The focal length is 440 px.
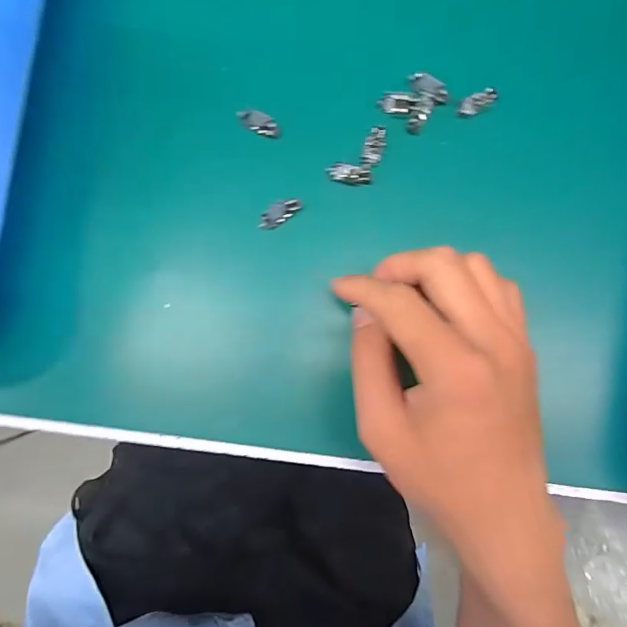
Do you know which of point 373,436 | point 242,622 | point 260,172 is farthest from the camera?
point 260,172

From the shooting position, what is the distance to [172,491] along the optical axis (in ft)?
1.166

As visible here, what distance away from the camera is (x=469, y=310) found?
0.628 feet

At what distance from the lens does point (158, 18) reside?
0.303 m

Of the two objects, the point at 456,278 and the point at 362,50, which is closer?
the point at 456,278

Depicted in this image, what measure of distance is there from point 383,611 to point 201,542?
0.517ft

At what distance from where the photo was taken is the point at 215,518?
0.351m

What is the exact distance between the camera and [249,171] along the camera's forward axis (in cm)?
38.5

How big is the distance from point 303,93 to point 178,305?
209 mm

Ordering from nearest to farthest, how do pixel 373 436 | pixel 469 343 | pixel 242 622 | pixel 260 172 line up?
pixel 469 343 → pixel 373 436 → pixel 242 622 → pixel 260 172

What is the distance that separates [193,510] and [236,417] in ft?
0.355

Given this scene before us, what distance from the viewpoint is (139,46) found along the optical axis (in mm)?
305

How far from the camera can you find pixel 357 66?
0.352 m

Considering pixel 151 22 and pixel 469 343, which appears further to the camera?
pixel 151 22

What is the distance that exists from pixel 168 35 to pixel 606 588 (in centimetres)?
83.6

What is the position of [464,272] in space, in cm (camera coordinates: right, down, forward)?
(6.9, -1.9, 20.3)

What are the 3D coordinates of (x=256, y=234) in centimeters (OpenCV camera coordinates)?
(-5.2, -7.2, 40.7)

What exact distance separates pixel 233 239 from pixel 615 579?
27.23 inches

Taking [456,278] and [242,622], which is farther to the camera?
[242,622]

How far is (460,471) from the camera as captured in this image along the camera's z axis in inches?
7.22

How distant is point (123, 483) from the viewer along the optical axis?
36.3 cm

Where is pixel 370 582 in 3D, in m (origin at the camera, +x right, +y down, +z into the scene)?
(0.049, 0.227, 0.375)

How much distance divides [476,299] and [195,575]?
0.972 feet
